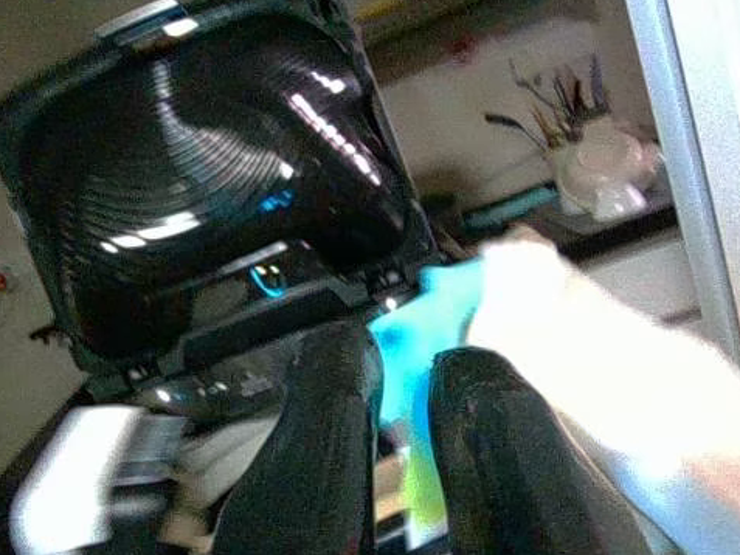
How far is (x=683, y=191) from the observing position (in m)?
0.318

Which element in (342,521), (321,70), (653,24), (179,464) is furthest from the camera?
(321,70)

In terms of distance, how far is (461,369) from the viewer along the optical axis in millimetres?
85

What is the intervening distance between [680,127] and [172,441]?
10.51 inches

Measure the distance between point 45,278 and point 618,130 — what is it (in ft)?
2.978

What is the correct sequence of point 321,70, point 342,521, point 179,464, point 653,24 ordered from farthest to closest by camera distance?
1. point 321,70
2. point 653,24
3. point 179,464
4. point 342,521

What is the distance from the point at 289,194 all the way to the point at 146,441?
0.609m

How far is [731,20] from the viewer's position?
0.864ft

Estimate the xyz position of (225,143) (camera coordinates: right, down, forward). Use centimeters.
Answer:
(-16.9, -15.6, 73.1)

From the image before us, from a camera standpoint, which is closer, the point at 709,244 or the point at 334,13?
the point at 709,244

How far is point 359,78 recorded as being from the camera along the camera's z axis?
0.743 m

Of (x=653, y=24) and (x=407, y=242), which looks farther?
(x=407, y=242)

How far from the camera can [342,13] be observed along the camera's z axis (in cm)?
74.0

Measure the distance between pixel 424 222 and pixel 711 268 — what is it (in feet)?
1.418

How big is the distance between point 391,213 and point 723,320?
0.445m

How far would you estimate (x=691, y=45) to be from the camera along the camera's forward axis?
27.7cm

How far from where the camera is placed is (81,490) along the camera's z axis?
13.1 cm

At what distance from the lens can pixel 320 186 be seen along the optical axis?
74.2cm

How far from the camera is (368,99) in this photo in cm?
74.9

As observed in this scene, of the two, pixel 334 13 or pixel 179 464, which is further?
pixel 334 13

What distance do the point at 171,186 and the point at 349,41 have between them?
0.272m

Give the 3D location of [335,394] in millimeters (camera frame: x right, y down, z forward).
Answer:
(-4, 14, 75)

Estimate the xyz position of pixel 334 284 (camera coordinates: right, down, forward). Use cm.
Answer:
(-4.7, 0.9, 80.3)
